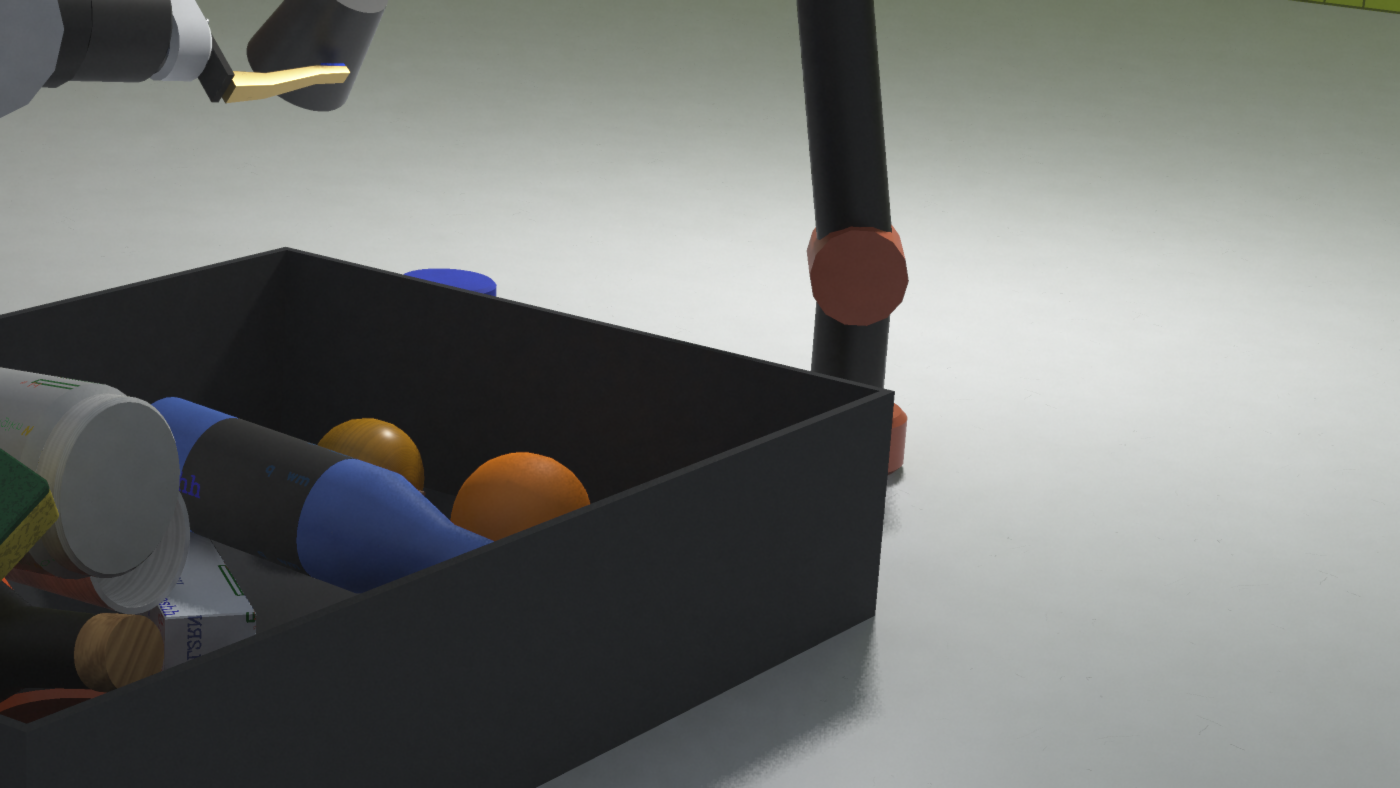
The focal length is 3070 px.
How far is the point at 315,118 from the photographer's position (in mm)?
2707

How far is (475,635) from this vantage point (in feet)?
4.165

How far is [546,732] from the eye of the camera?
1.331m

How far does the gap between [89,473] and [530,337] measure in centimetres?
42.2

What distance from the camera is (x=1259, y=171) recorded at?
2.764 meters

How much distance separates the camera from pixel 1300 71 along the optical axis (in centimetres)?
331.2

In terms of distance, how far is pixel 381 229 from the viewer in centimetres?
231.8

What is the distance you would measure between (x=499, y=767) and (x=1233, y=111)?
190.1 centimetres

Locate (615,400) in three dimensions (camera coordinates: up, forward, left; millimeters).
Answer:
(-3, 1630, 45)

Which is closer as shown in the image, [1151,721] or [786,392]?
[1151,721]

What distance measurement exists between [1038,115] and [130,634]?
1916 mm

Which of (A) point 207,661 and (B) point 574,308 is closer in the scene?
(A) point 207,661

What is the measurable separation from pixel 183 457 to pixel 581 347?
9.92 inches

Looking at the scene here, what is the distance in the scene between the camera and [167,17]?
1.804 metres

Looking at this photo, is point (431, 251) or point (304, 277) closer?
point (304, 277)

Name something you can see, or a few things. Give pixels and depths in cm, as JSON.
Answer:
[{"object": "bottle", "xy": [305, 503], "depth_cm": 143.4}]

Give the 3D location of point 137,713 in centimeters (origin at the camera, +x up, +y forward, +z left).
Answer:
(-11.4, 109.8, 20.1)

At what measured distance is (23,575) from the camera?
4.615 ft
